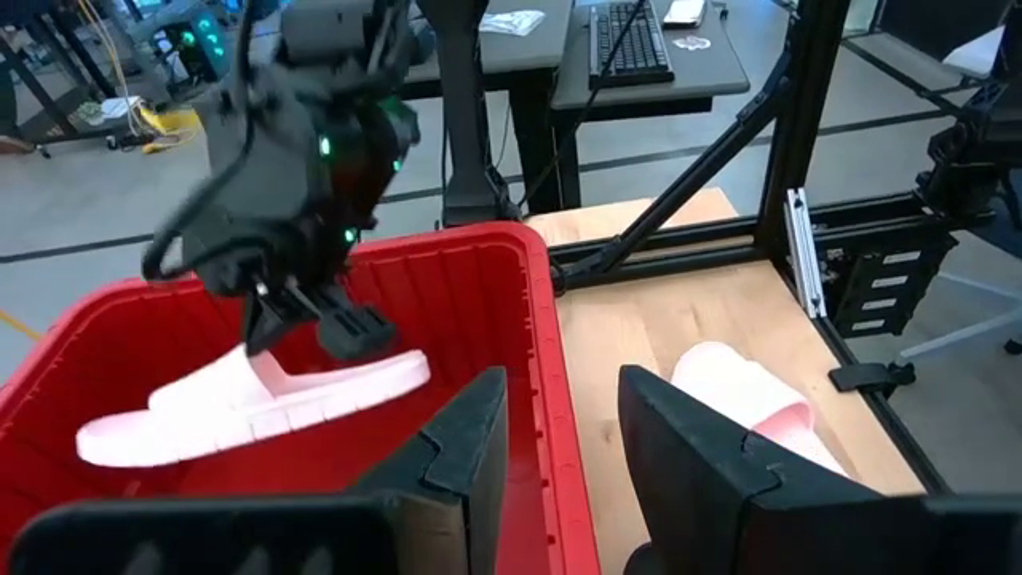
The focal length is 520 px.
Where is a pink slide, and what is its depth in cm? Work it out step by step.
Pixel: (235, 404)
Edges: (236, 348), (261, 439)
Span in pixels = sqrt((261 - 236)^2 + (439 - 348)^2) = 94 px
Real span ≈ 7.2 cm
Depth = focal length * real span / span in pixels = 520 * 7.2 / 94 = 39.8 cm
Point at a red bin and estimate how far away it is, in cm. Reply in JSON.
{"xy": [455, 281], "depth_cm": 48.7}
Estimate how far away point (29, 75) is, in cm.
383.8
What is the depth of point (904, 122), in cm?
255.2
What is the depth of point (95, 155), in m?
3.80
